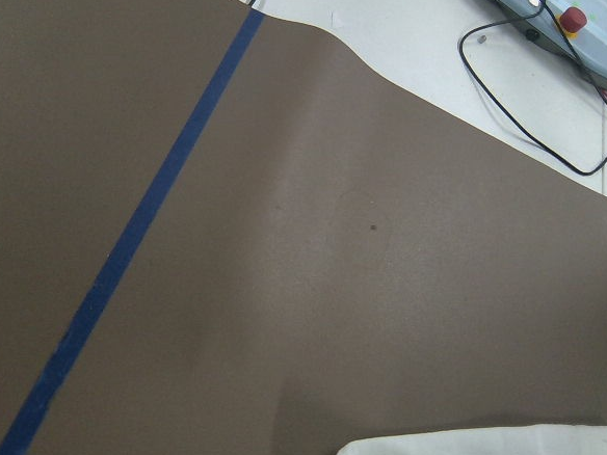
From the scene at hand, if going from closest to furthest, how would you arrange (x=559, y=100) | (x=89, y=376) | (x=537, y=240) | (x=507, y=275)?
1. (x=89, y=376)
2. (x=507, y=275)
3. (x=537, y=240)
4. (x=559, y=100)

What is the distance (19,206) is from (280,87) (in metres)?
0.16

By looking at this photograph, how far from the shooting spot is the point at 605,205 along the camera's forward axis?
0.37 metres

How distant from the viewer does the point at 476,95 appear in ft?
1.73

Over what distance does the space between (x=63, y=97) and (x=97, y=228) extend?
0.253ft

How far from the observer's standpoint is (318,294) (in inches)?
10.34

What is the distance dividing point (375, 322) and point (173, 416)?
11.5 centimetres

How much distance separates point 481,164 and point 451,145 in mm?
26

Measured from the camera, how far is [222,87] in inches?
11.54

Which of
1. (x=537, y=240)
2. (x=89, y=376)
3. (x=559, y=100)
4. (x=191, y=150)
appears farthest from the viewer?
(x=559, y=100)

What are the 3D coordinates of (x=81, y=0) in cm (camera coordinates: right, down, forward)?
(-13.0, -13.3, 28.3)

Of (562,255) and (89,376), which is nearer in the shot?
(89,376)

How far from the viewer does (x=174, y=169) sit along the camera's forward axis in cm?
26.2

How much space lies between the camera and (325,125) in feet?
1.01

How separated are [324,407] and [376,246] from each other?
97mm

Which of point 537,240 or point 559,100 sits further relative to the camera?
point 559,100

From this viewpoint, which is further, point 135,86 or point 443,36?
point 443,36

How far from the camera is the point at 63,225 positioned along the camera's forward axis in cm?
23.1

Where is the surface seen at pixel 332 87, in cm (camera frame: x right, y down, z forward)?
(1.9, -9.3, 32.3)

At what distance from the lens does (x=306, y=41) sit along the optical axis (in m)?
0.33

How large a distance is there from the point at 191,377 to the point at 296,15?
0.38m

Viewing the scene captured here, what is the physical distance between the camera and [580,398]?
29.4 centimetres

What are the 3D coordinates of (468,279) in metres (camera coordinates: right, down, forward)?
(0.102, 0.033, 0.300)
